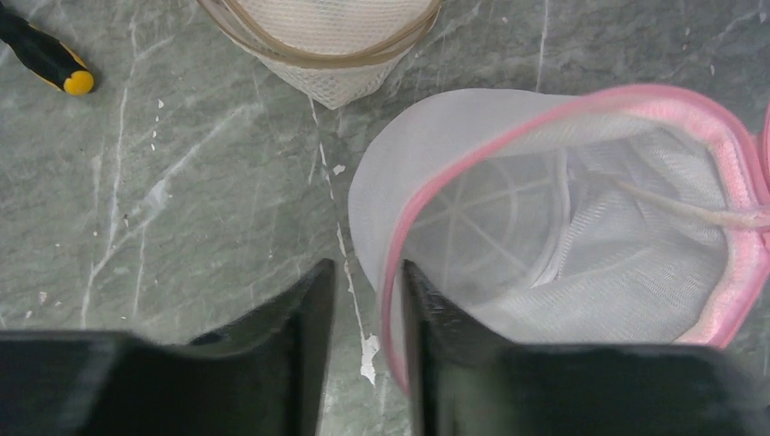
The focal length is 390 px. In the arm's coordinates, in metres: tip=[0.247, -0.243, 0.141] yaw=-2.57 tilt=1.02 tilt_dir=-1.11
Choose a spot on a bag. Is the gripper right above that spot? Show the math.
Bag: pixel (573, 208)
Where the gripper would land: (343, 267)
Error right in the picture ~ 0.118 m
Error up in the picture ~ 0.032 m
Picture right, in the arm's axes = (cos(yaw), sin(yaw)) = (cos(-2.57), sin(-2.57)) = (-0.841, -0.541)
Picture up, in the arm's axes = (-sin(yaw), cos(yaw)) = (0.541, -0.841)
Move = error right * picture right + error up * picture up = 0.118 * (-0.841, -0.541) + 0.032 * (0.541, -0.841) = (-0.082, -0.091) m
New position = tip + move = (0.247, -0.243) + (-0.082, -0.091) = (0.165, -0.334) m
Distance to move = sqrt((-0.082)**2 + (-0.091)**2) = 0.122 m
Lined up (within 0.02 m)? 0.122 >= 0.02, so no
